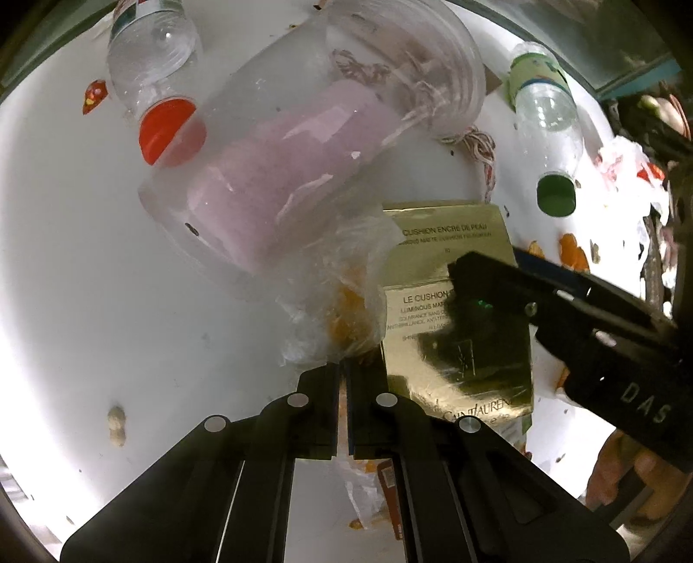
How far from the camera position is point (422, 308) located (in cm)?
10.4

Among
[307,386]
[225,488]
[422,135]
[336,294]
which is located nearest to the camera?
[225,488]

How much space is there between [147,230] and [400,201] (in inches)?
5.48

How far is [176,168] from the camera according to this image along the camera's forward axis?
4.39 inches

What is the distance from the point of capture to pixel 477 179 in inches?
6.18

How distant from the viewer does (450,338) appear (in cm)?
10.1

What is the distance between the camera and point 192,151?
0.373ft

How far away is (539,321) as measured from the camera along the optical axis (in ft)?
0.24

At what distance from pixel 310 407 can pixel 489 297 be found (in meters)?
0.07

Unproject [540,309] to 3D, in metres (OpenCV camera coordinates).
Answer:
(0.066, 0.010, 0.072)

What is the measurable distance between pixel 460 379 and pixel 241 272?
0.359 ft

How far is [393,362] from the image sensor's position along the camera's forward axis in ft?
0.33

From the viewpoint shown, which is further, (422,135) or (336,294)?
(422,135)

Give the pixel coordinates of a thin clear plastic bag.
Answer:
(334,303)

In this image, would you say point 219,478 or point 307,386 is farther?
point 307,386

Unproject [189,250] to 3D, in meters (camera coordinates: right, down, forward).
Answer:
(-0.077, -0.015, 0.114)

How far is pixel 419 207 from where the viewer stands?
11.7 cm

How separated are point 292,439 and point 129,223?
0.13 meters
